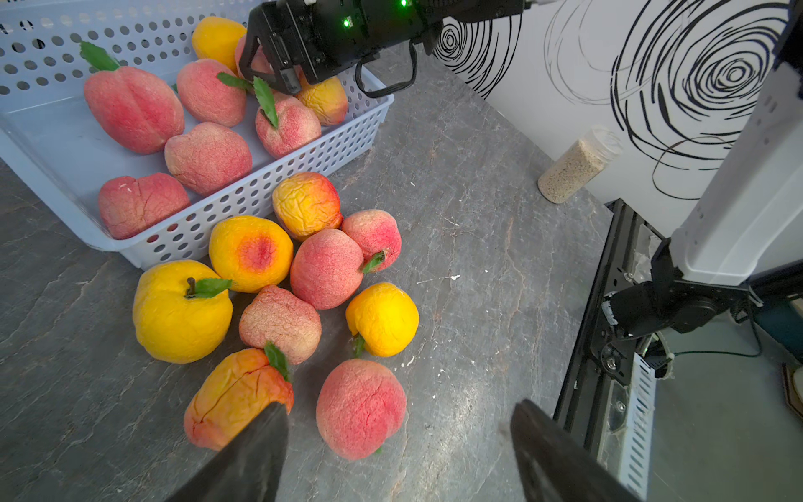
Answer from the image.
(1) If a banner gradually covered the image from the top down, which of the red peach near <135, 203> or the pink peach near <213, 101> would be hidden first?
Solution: The pink peach.
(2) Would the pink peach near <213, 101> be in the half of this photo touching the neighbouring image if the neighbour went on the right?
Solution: No.
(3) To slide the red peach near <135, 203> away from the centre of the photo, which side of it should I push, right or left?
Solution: Right.
